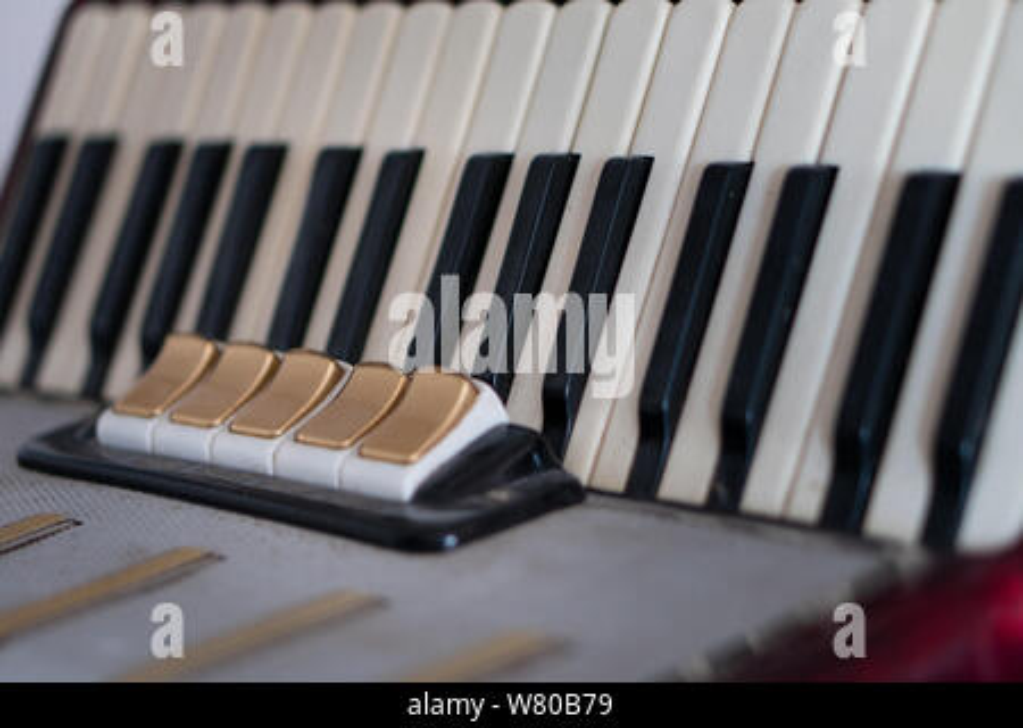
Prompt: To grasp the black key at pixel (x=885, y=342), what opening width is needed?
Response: 0.9cm

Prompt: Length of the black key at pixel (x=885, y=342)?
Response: 7.2cm

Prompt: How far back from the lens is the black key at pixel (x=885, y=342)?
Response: 41.6cm

